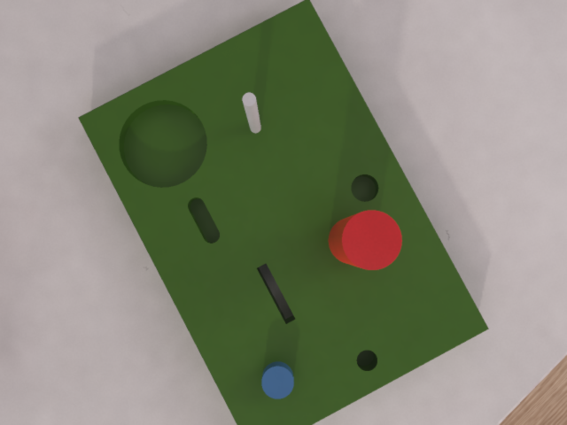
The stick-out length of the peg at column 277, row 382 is 1 centimetre.
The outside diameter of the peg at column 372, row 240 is 2 centimetres.
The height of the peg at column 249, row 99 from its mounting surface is 5 centimetres.
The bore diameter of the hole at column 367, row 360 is 1 centimetre.
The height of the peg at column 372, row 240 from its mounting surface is 6 centimetres.
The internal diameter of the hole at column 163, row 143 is 4 centimetres.
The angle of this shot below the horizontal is 87°.
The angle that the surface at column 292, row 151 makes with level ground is 0°.
